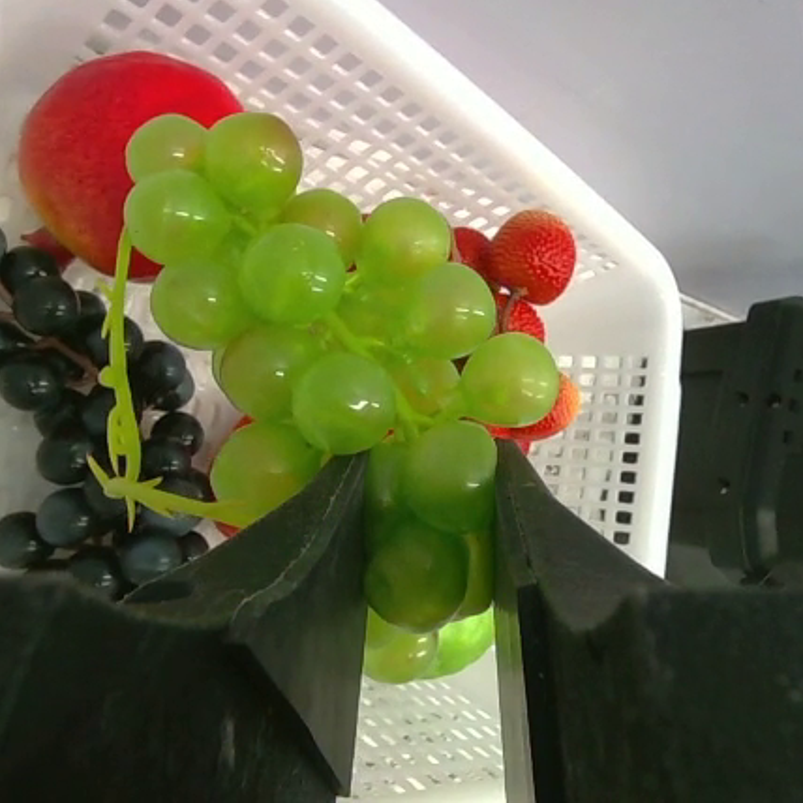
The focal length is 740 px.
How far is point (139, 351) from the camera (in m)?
0.241
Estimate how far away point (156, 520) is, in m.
0.231
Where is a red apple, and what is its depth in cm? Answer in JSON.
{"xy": [96, 137], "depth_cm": 20.9}
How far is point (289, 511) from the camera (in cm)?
10.1
